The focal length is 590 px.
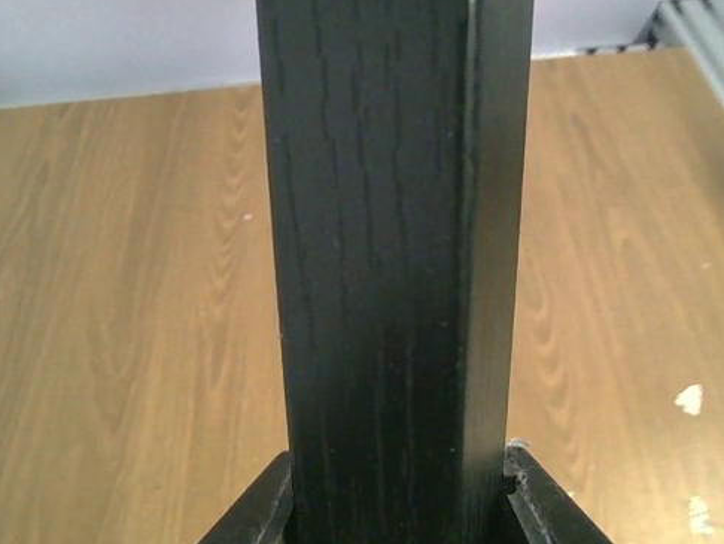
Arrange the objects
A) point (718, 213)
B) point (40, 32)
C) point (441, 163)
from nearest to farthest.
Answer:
point (441, 163) < point (718, 213) < point (40, 32)

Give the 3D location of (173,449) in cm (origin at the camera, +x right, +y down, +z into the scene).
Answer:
(-10.8, 10.2, 34.3)

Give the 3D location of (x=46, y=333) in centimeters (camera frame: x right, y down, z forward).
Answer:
(-20.9, 4.1, 39.9)

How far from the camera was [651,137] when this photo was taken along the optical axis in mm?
454

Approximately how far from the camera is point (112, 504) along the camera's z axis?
32.8cm

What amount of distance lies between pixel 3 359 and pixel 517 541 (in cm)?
40.5

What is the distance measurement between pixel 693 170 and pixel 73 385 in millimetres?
461

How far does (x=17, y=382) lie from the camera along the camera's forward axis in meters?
0.379

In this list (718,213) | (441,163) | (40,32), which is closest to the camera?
(441,163)

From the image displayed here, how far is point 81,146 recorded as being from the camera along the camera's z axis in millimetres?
508

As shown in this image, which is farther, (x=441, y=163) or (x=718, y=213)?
(x=718, y=213)

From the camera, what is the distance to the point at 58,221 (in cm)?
45.9

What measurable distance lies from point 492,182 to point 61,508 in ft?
1.161

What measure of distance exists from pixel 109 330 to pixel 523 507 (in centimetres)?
37.3

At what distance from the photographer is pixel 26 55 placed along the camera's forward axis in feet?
1.892

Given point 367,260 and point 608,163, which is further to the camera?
point 608,163

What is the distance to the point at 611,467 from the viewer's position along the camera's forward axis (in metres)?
0.310

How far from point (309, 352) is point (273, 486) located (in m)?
0.027

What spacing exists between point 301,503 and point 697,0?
65.7 cm

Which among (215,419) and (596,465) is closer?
(596,465)

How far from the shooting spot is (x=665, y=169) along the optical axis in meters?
0.434

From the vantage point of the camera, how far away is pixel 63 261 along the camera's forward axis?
1.427 feet

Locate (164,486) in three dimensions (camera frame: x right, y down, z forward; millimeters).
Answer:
(-110, 120, 331)
